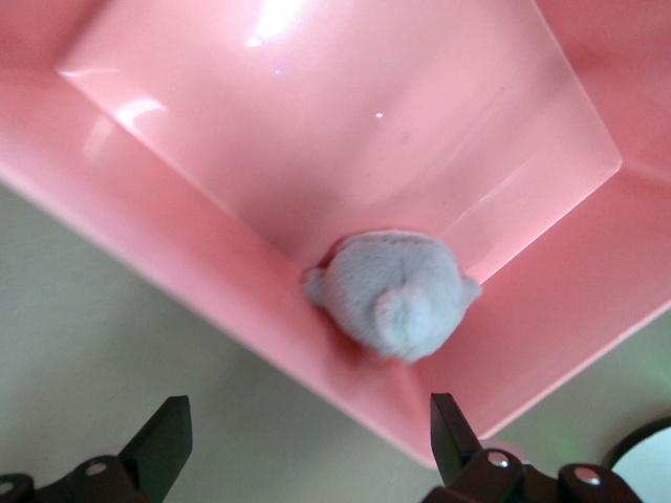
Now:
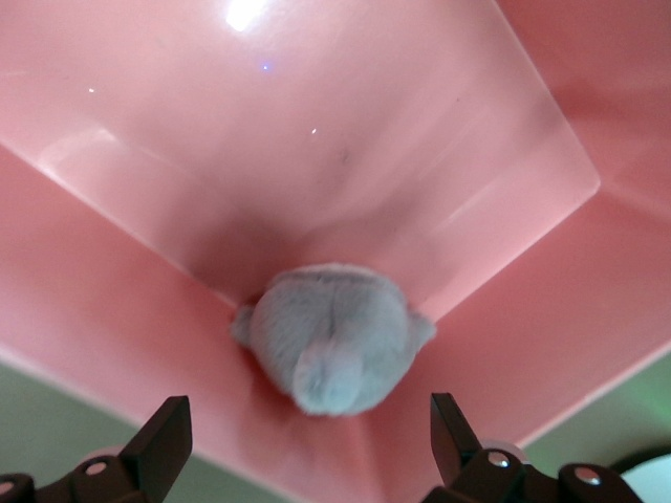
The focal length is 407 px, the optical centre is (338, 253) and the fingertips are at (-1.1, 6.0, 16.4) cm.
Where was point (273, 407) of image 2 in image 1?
[345, 353]
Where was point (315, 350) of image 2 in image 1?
[393, 292]
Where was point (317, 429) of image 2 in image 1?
[380, 375]
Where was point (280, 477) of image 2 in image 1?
[359, 406]
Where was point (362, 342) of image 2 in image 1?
[430, 289]
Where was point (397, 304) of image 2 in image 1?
[452, 263]
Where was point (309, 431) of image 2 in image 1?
[374, 376]
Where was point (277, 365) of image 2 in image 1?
[354, 311]
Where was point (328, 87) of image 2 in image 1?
[392, 77]
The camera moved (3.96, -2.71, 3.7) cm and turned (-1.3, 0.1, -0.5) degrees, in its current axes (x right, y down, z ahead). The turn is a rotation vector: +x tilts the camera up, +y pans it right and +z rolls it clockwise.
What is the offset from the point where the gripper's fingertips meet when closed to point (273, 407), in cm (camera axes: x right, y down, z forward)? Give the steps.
Same point in image 1: (345, 353)
Lens distortion: small
Corrected for the turn = (345, 353) rotated by (1.3, -0.1, 0.5) degrees = (343, 343)
Disparity in x = 343 - 273 = 70 px
Pixels from centre = 343 - 338 = 5 px
Depth = (focal length * move right - pixels from centre * move ahead) / disparity = (407 * 3.96 - 5 * 3.7) / 70 = (1611.72 - 18.5) / 70 = 1593.22 / 70 = 22.8 cm
Right of the camera = (x - centre x) * depth / focal length = (273 - 338) * 22.8 / 407 = -3.6 cm
Down from the camera = (y - centre y) * depth / focal length = (407 - 253) * 22.8 / 407 = 8.6 cm
Offset = (right, down, depth) - fingertips = (-3.6, 8.6, 22.8) - (-1.1, 6.0, 16.4) = (-2.5, 2.6, 6.4) cm
Between the fingers? no
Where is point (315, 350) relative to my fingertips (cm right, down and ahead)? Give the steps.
Same point in image 1: (393, 292)
Lens distortion: small
Corrected for the turn = (393, 292) rotated by (1.3, -0.1, 0.5) degrees = (392, 283)
Disparity in x = 392 - 315 = 77 px
Pixels from centre = 392 - 338 = 54 px
Depth = (focal length * move right - pixels from centre * move ahead) / disparity = (407 * 3.96 - 54 * 3.7) / 77 = (1611.72 - 199.8) / 77 = 1411.92 / 77 = 18.3 cm
Right of the camera = (x - centre x) * depth / focal length = (315 - 338) * 18.3 / 407 = -1.0 cm
Down from the camera = (y - centre y) * depth / focal length = (350 - 253) * 18.3 / 407 = 4.4 cm
Offset = (right, down, depth) - fingertips = (-1.0, 4.4, 18.3) - (-1.1, 6.0, 16.4) = (0.1, -1.6, 1.9) cm
Between the fingers? no
